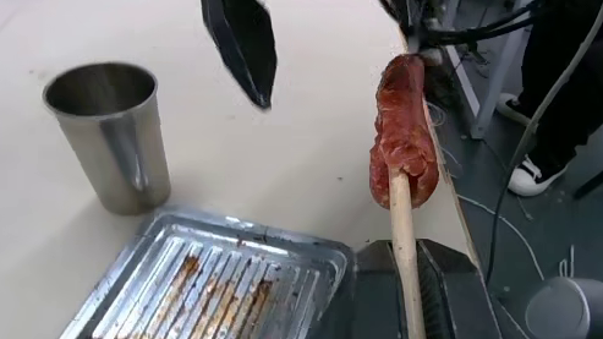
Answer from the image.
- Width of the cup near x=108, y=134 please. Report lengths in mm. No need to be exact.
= 60
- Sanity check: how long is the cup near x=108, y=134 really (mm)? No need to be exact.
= 106
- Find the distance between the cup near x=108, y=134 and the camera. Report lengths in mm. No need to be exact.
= 298
